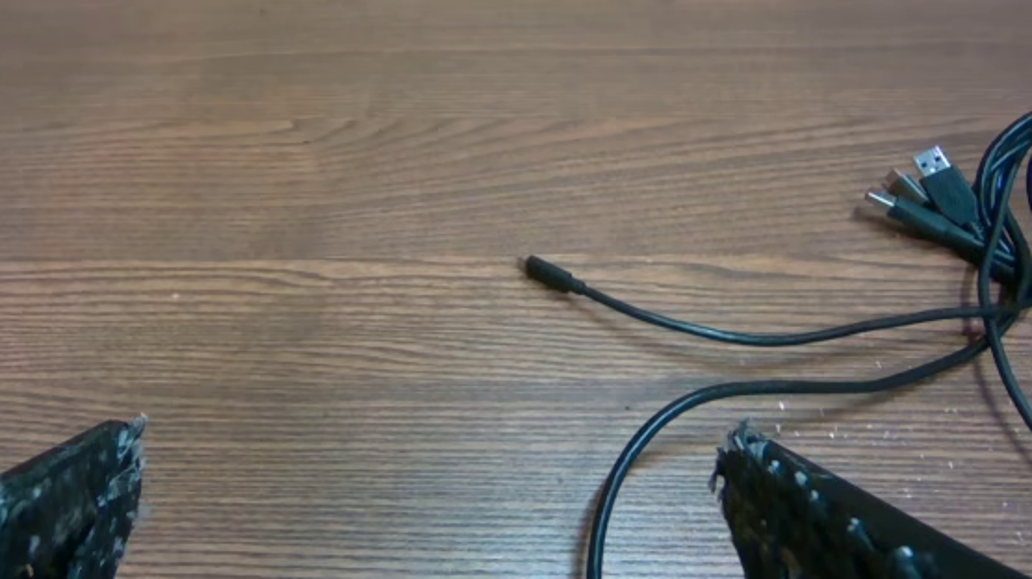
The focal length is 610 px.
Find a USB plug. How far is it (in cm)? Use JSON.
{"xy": [947, 188], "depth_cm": 30.2}
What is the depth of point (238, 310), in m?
0.284
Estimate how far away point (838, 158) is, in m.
0.360
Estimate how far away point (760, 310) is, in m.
0.281
